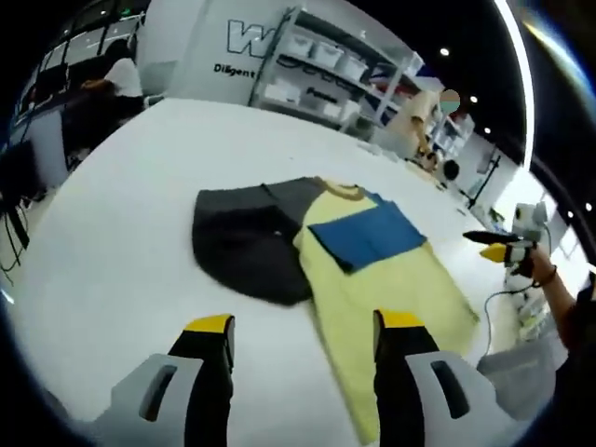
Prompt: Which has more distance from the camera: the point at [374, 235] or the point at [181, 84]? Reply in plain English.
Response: Probably the point at [181, 84].

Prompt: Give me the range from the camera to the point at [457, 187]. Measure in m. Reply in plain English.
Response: Looks like 1.62 m.

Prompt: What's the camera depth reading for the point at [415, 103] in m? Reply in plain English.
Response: It's 1.23 m away.

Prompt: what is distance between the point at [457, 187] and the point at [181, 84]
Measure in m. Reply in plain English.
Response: 3.37 m

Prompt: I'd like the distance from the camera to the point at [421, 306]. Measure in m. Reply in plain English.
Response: It's 0.24 m away.

